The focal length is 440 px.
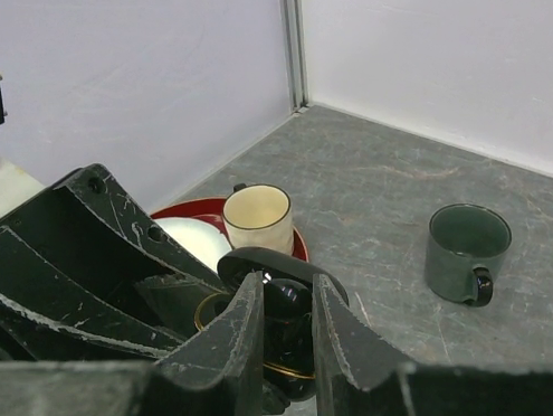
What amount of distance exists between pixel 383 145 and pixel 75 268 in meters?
0.68

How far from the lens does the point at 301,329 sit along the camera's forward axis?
15.2 cm

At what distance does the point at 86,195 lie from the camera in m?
0.18

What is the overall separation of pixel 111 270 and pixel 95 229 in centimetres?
2.0

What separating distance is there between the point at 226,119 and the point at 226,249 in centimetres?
37.2

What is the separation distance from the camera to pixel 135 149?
73.2 cm

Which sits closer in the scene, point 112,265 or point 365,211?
point 112,265

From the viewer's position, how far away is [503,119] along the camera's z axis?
711 millimetres

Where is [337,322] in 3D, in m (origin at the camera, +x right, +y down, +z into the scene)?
(0.014, 0.026, 0.099)

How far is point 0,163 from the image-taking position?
0.612 feet

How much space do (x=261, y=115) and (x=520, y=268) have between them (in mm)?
589

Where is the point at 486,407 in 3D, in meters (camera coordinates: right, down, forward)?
(0.016, 0.015, 0.031)

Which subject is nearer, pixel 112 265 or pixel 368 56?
pixel 112 265

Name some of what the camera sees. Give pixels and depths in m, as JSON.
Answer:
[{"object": "black earbud", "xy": [288, 298], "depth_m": 0.147}]

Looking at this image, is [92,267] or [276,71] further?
[276,71]

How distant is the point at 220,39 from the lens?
0.78m

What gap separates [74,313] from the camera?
0.16 meters

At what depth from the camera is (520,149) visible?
2.349 ft
